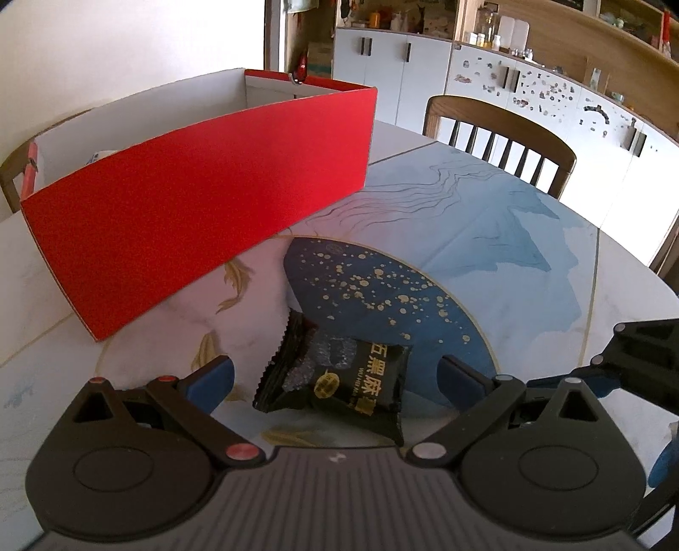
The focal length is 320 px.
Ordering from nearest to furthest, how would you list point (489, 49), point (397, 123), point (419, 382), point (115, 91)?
point (419, 382)
point (115, 91)
point (489, 49)
point (397, 123)

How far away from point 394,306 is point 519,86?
191.2cm

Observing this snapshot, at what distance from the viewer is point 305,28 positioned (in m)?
2.202

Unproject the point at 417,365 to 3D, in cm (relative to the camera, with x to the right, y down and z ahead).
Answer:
(4.7, 4.8, 17.6)

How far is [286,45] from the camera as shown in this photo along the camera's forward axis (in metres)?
2.337

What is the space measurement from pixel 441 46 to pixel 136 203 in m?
2.146

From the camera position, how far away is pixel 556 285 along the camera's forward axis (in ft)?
0.778

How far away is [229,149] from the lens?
17.1 centimetres

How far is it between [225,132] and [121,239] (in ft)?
0.279

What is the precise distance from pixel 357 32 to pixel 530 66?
130.0cm

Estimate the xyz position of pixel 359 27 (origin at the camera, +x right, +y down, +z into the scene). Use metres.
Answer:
(0.183, -2.024, 1.915)

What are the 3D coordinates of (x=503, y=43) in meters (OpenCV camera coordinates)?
(1.101, -1.572, 1.420)

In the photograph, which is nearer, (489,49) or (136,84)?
(136,84)

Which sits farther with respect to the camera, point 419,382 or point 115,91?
point 115,91

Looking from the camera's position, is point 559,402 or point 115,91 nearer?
point 559,402

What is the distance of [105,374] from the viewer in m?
0.151

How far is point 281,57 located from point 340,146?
9.669 ft

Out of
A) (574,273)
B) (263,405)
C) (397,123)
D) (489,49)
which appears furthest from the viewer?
(397,123)

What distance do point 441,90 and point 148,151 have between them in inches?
83.39

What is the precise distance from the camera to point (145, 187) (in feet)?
0.467

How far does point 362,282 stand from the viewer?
222mm

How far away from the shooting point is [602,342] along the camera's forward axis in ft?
0.630

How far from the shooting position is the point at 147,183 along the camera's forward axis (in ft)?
0.464
